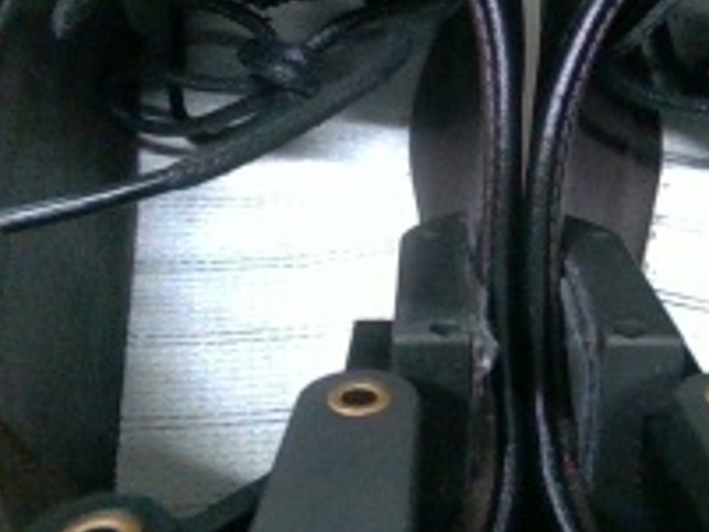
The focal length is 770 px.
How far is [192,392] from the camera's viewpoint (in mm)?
195

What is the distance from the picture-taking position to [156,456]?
189 mm

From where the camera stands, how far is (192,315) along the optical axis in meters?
0.205

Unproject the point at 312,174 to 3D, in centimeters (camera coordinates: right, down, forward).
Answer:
(-1.1, -2.6, 22.0)

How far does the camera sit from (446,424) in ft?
0.262

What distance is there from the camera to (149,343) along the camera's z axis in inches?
7.93

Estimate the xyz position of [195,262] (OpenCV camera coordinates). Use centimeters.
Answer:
(-4.2, -0.1, 21.2)

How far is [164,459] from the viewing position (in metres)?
0.189

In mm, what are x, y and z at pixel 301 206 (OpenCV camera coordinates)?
(-14, -17, 216)

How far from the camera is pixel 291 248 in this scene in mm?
211

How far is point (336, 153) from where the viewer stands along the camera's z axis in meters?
0.220

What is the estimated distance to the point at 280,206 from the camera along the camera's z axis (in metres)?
0.217
